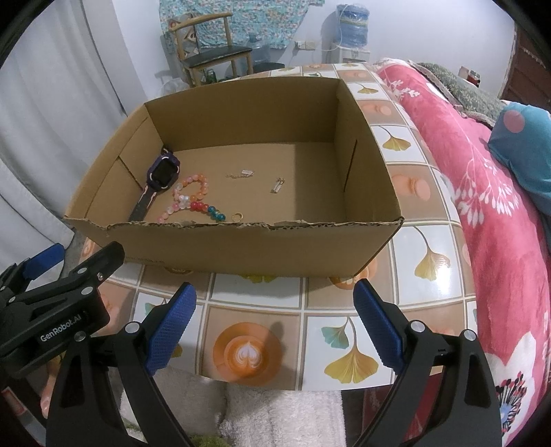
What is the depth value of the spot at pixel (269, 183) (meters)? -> It's 0.282 m away.
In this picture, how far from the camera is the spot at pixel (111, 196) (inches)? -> About 8.3 in from the camera.
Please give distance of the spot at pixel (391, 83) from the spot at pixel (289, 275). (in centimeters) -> Looks like 62.9 cm.
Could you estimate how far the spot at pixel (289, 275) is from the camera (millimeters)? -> Looks like 215 mm.
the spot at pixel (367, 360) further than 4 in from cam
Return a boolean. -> true
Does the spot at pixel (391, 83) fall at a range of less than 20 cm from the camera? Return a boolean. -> false
